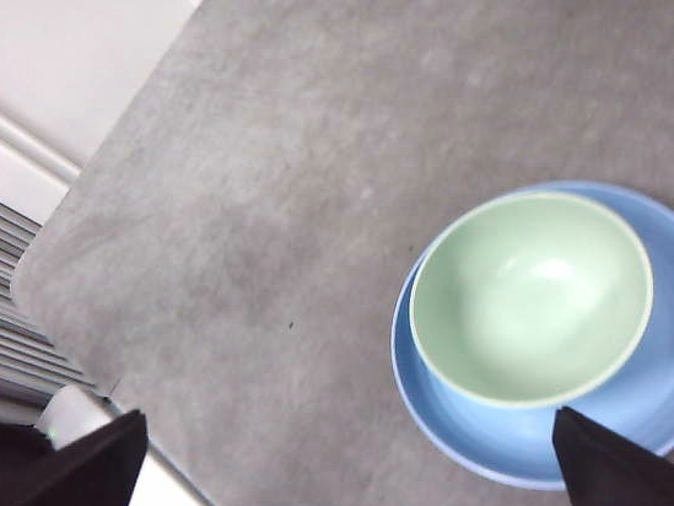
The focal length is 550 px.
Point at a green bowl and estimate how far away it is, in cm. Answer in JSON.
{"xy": [532, 297], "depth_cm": 38.1}
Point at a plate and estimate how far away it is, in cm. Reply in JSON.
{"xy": [663, 392], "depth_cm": 31.8}
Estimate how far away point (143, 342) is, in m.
0.56
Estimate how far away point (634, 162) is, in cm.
38.2
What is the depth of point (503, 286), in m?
0.39
